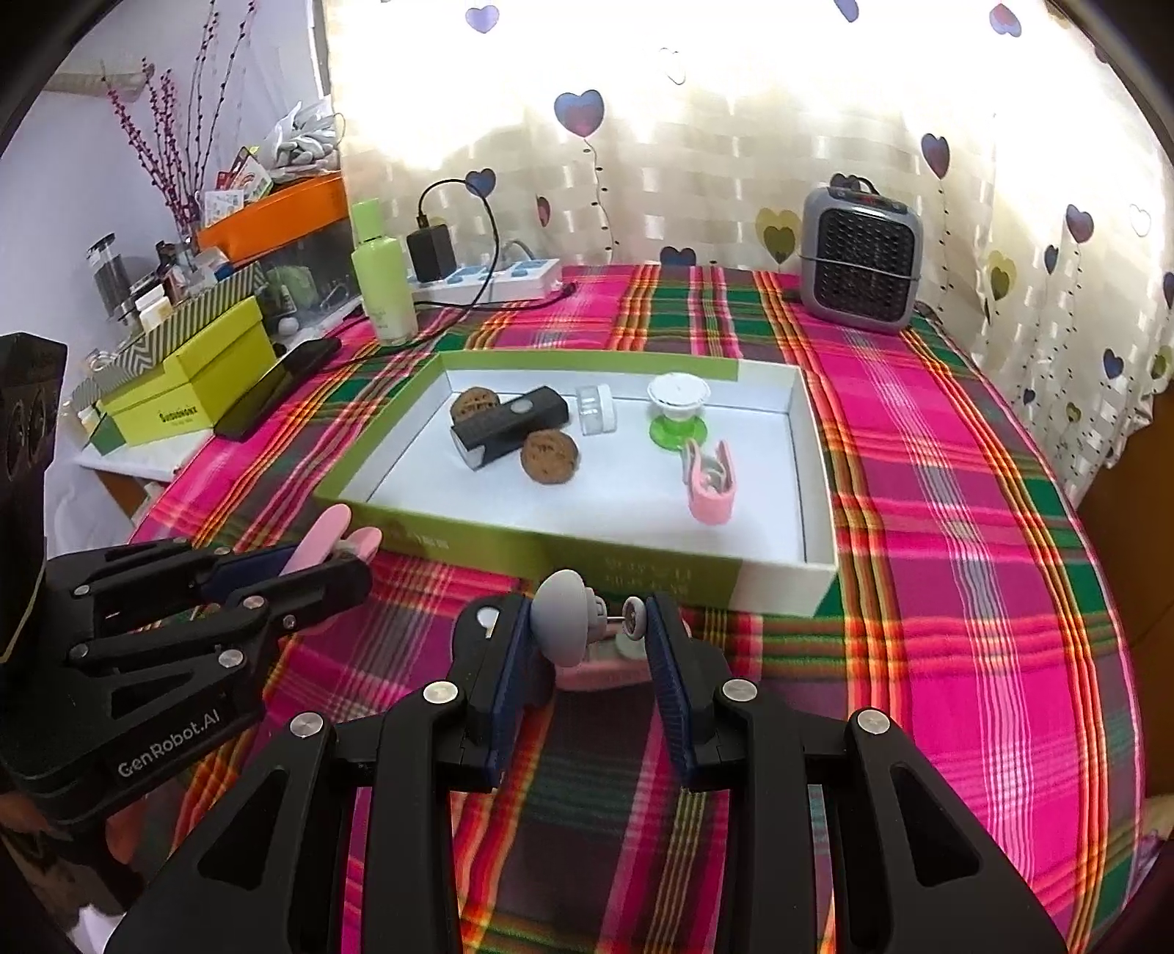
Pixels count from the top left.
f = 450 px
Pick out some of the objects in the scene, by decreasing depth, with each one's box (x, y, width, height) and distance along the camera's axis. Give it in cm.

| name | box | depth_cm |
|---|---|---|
| clear plastic container | [258, 219, 102, 116] | 50.2 |
| black rectangular device | [407, 224, 50, 60] | 45.5 |
| white power strip | [409, 259, 153, 46] | 43.5 |
| black rectangular device | [214, 337, 126, 105] | 39.3 |
| green bottle | [351, 199, 67, 144] | 35.8 |
| gray portable heater | [801, 186, 121, 146] | 30.0 |
| brown cookie | [451, 387, 49, 36] | 26.1 |
| green round object | [649, 415, 58, 37] | 24.8 |
| clear plastic container | [576, 385, 41, 52] | 24.8 |
| black rectangular device | [451, 386, 118, 84] | 24.0 |
| brown cookie | [521, 429, 58, 55] | 22.4 |
| pink clip | [682, 439, 55, 86] | 20.8 |
| pink clip | [555, 636, 96, 56] | 14.4 |
| pink clip | [281, 504, 101, 71] | 13.9 |

